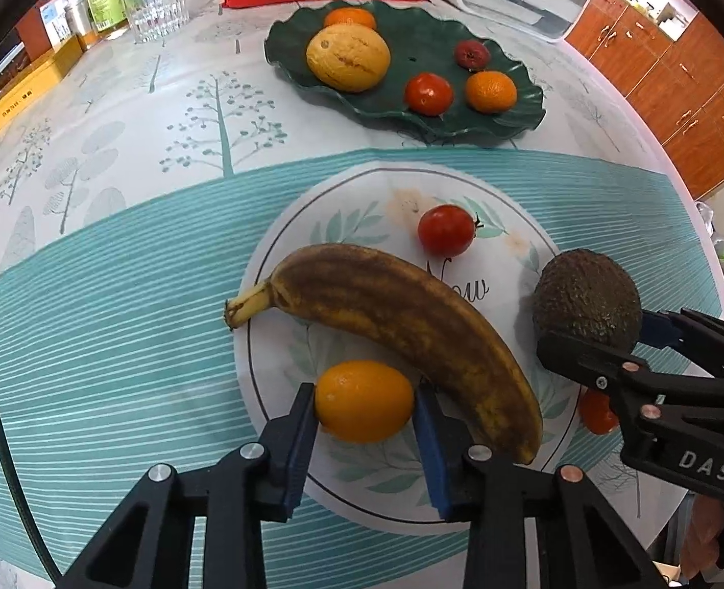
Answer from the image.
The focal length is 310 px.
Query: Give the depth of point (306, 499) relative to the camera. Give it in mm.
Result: Around 114 mm
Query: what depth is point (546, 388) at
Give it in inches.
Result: Around 5.8 in
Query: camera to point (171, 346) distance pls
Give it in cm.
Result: Around 12.7 cm
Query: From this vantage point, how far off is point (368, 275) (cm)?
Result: Around 11.7 cm
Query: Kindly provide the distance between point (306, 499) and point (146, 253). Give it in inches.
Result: Around 5.8 in
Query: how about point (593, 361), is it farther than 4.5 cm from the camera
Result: Yes
